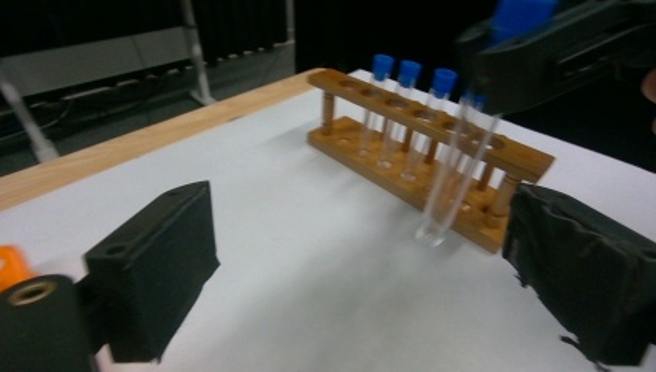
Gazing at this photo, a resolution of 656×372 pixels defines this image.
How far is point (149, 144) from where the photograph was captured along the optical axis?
1.428ft

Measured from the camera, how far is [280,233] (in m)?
0.298

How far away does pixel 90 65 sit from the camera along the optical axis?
1425 mm

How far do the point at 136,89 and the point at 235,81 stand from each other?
566mm

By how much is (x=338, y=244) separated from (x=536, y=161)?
16.7 cm

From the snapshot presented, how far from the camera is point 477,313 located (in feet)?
0.801

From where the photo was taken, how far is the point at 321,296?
0.251 meters

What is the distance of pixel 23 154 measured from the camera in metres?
1.420

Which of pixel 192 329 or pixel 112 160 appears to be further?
pixel 112 160

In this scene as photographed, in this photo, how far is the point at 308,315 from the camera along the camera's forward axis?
0.239 m

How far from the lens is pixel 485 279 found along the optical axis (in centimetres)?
26.7

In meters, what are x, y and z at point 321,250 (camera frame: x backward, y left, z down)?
(-0.285, 0.006, 0.054)

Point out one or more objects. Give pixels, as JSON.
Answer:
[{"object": "blue-capped tube", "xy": [457, 175]}]

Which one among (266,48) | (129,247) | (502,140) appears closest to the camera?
(129,247)

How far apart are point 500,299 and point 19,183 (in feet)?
1.612

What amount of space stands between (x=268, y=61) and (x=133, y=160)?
2.198 meters

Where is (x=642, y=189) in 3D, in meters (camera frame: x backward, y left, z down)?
(-0.366, -0.345, 0.003)

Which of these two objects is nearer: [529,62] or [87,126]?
[529,62]
